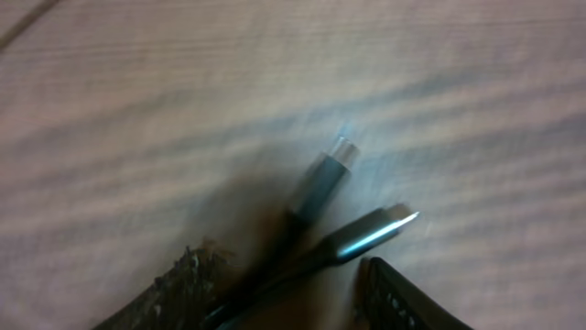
* **the surface at (x=559, y=15) camera distance:** 113 millimetres
* **sensor-to-surface at (x=423, y=77) distance:** 109 millimetres
* **Euclidean the surface at (x=248, y=42)–the surface at (x=559, y=111):** 117 millimetres
* **the surface at (x=338, y=142) distance to camera:** 105 millimetres
* **Euclidean the surface at (x=335, y=139)–the surface at (x=504, y=279):** 72 millimetres
* **camera depth of the surface at (x=335, y=139):** 105 millimetres
* **depth to the surface at (x=504, y=279):** 97 millimetres
* **dist the surface at (x=423, y=77) to the surface at (x=559, y=15):** 59 millimetres
